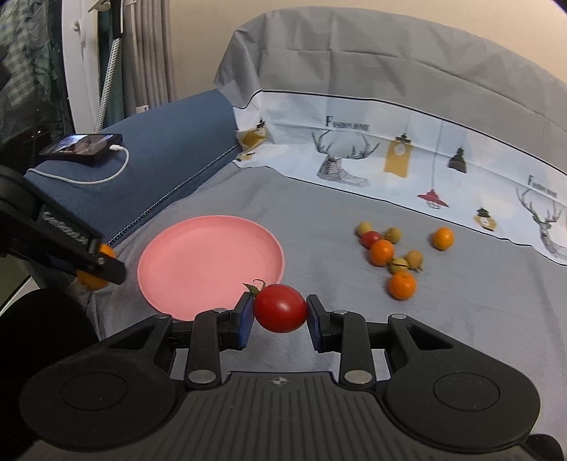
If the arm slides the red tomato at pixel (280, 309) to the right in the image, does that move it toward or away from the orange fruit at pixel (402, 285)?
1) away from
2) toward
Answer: 2
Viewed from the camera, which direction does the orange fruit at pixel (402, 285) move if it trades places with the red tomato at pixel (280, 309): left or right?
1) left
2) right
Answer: 1
